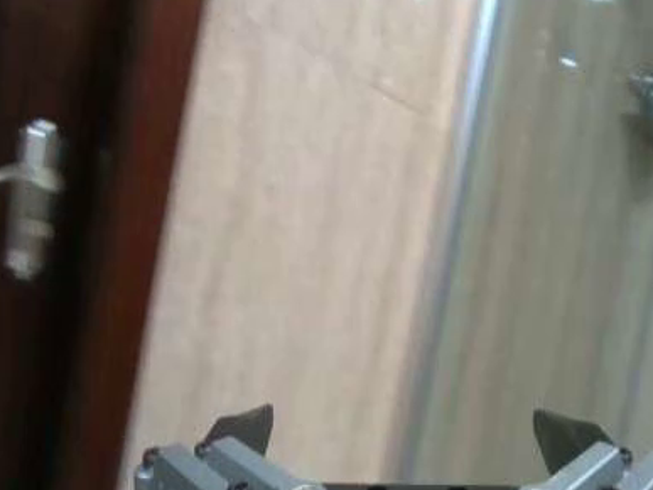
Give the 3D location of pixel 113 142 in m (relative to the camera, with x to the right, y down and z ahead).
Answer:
(-0.272, -0.100, 0.736)

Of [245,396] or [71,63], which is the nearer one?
[71,63]

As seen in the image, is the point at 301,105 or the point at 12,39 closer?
the point at 12,39

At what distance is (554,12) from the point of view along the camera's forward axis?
94.9 cm

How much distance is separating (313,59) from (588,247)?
517mm

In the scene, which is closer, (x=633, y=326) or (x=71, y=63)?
(x=71, y=63)

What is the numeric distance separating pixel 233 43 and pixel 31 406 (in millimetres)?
490

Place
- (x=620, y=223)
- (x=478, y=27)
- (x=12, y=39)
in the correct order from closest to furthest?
(x=12, y=39)
(x=620, y=223)
(x=478, y=27)

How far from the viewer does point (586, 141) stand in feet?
2.968

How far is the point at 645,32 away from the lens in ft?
2.975

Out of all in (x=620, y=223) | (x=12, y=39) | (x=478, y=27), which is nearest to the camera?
(x=12, y=39)

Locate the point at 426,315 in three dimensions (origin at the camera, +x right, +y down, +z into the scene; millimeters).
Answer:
(199, 102, 1068)

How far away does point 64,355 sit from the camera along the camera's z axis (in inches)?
30.51

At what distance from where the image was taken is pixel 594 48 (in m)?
0.920

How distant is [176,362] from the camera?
835 mm

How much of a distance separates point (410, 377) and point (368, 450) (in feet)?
0.455

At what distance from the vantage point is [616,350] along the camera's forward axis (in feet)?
2.867

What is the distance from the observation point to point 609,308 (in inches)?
34.88

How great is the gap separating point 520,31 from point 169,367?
2.461ft

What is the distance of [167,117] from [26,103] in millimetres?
196

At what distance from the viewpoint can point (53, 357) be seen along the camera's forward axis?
80.1cm

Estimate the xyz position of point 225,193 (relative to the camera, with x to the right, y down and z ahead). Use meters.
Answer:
(-0.148, -0.059, 0.840)

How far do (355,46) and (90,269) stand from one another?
1.609 feet
